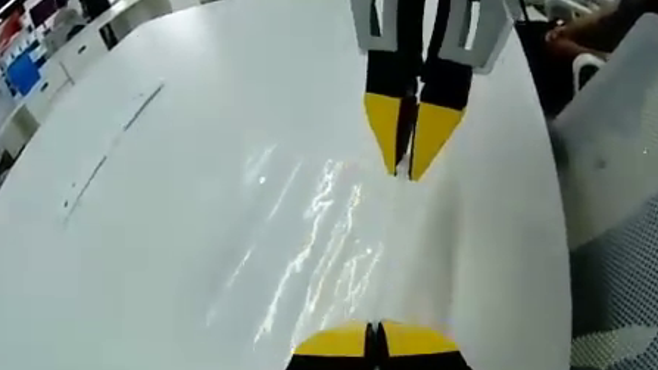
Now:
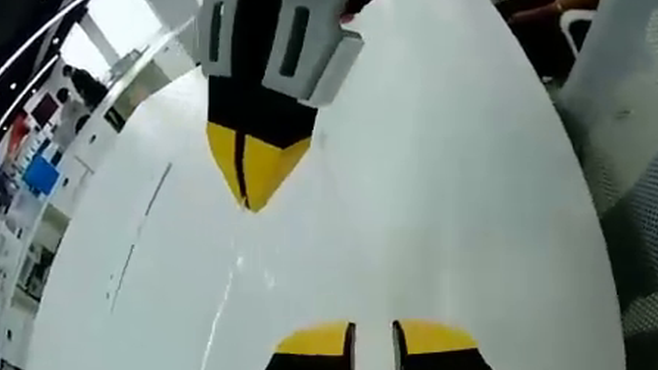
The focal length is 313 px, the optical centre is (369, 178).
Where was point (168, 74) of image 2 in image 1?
[172, 4]
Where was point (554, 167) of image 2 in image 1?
[537, 192]
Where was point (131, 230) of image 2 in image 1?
[102, 147]
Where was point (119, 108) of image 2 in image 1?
[116, 26]
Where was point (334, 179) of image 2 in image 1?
[327, 146]
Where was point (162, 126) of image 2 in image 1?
[157, 51]
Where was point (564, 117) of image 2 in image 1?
[555, 147]
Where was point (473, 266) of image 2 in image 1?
[445, 261]
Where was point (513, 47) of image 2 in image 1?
[524, 69]
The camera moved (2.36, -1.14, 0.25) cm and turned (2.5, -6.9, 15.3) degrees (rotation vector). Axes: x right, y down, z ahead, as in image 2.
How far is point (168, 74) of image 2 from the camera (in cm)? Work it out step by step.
In image 1: (172, 4)
Lens distortion: too large to triangulate
Depth by eye ≈ 253.4 cm
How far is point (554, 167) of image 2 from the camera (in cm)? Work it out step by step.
In image 1: (537, 192)
Lens distortion: too large to triangulate
Depth by eye ≈ 22.1 cm
